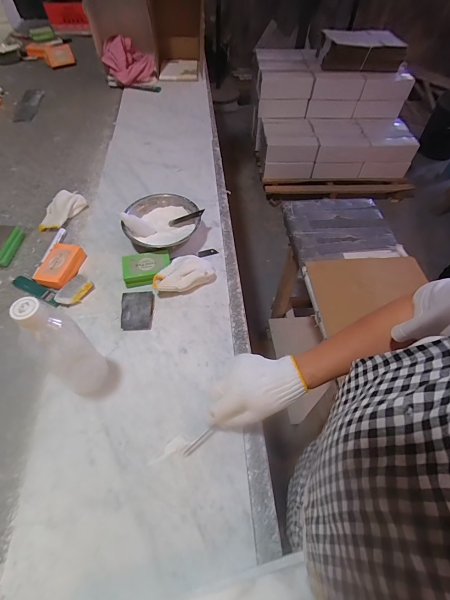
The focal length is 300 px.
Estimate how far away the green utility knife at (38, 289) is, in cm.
58.7
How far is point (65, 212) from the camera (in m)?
0.697
